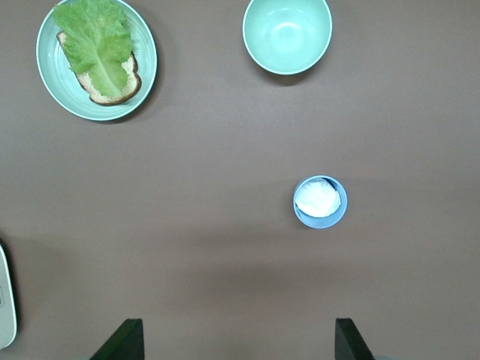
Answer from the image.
the greyer blue cup near (321, 201) offset from gripper (L/R) - 11.5 centimeters right
the greyer blue cup near (321, 201) observed depth - 56.7 centimeters
